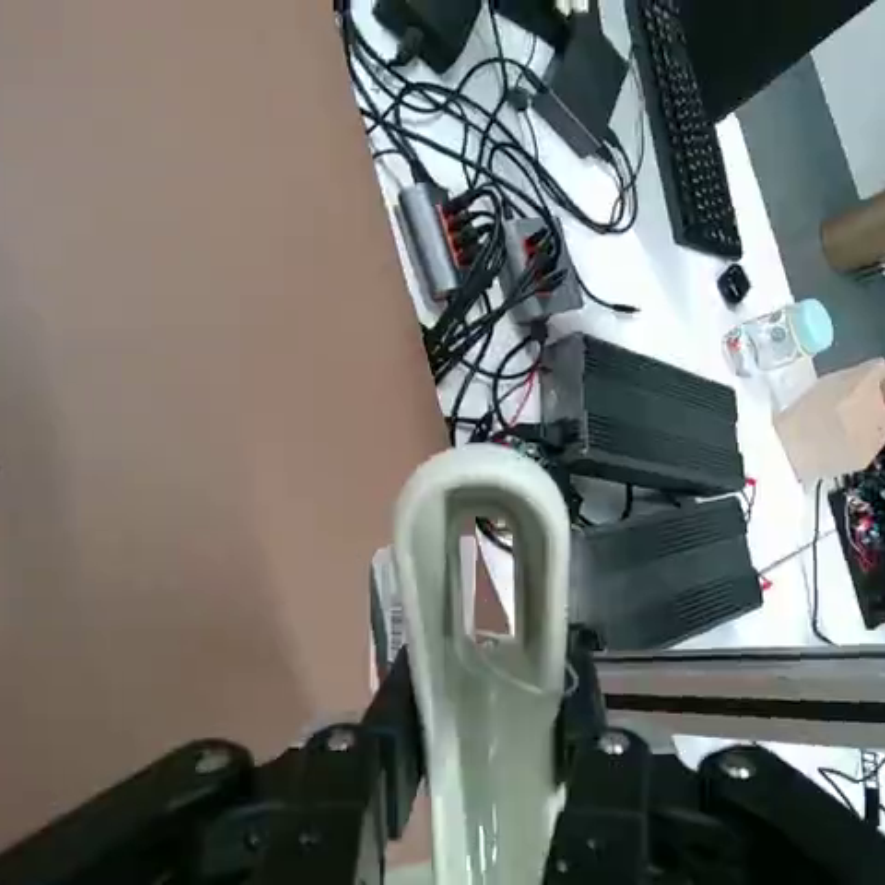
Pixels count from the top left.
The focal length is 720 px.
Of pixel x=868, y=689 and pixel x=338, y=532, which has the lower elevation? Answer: Pixel x=338, y=532.
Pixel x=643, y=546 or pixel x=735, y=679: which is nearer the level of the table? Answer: Pixel x=643, y=546.
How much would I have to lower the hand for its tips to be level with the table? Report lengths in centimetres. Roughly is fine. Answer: Approx. 33 centimeters.
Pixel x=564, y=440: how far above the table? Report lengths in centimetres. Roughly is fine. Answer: Approx. 3 centimeters.
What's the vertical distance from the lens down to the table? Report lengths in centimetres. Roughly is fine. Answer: Approx. 46 centimeters.
